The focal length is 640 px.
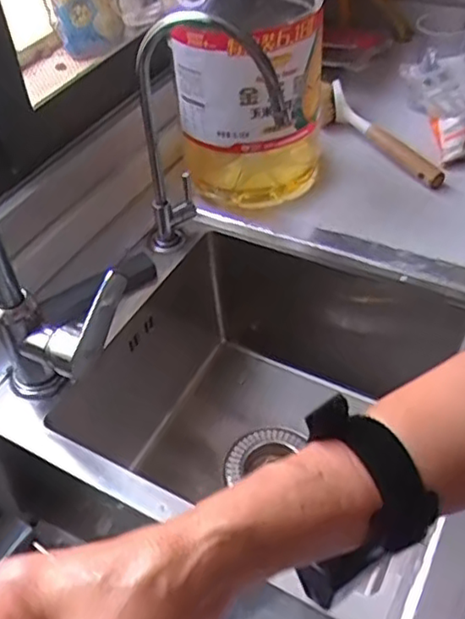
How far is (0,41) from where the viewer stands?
0.57 meters

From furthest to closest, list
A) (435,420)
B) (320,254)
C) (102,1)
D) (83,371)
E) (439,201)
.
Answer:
(102,1) → (439,201) → (320,254) → (83,371) → (435,420)

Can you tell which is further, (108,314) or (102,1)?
(102,1)

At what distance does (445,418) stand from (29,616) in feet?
0.64

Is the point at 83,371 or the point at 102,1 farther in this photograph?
the point at 102,1

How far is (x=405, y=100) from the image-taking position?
93.6cm

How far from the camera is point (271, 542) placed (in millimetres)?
277

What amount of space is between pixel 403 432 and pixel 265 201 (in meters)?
0.54

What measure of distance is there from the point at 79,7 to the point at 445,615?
858 mm

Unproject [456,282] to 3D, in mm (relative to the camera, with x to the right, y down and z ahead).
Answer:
(236, -29, 685)

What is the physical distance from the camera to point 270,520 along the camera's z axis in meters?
0.28

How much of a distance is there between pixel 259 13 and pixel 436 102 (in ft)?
0.86

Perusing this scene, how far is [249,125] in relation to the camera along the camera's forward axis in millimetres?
706

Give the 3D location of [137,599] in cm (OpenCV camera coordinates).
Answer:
(-3.6, 10.9, 25.0)

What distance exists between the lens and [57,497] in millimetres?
607

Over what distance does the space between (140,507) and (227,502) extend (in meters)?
0.27

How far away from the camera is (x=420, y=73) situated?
0.87 m

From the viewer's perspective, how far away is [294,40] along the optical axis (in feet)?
2.16

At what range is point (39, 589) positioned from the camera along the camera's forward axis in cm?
25.6

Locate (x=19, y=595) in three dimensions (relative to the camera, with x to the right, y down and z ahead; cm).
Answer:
(-8.3, 11.1, 25.6)

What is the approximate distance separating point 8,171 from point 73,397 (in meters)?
0.52

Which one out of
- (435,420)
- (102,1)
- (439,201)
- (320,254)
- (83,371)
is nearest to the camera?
(435,420)

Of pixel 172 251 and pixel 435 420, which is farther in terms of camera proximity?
pixel 172 251
